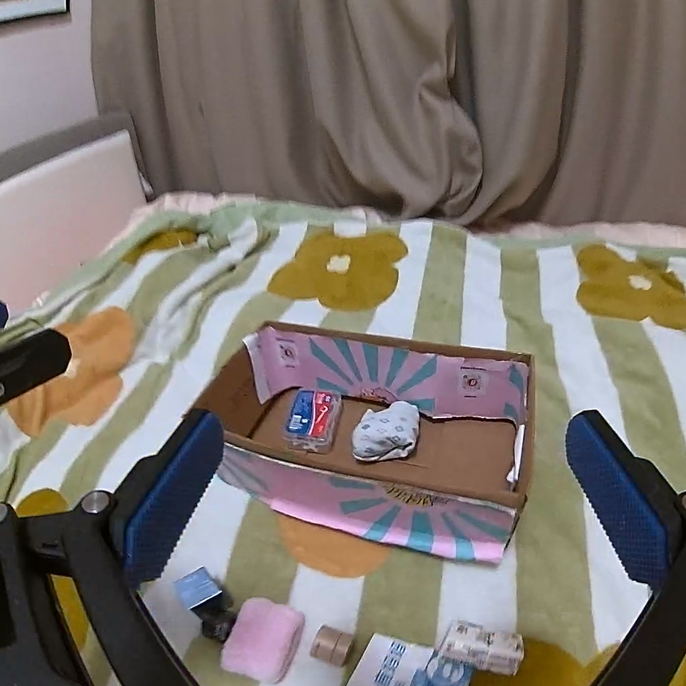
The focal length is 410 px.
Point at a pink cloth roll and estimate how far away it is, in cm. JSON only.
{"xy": [264, 638], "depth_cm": 23.0}
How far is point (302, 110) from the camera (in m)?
0.957
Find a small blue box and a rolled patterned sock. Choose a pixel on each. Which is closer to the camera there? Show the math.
Small blue box: pixel (198, 588), depth ≈ 26.2 cm
Rolled patterned sock: pixel (388, 431), depth ≈ 39.5 cm
Depths: 26.2 < 39.5
Closer: small blue box
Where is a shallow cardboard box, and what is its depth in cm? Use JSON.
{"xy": [391, 504], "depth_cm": 29.5}
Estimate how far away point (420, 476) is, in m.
0.385
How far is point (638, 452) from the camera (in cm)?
35.8
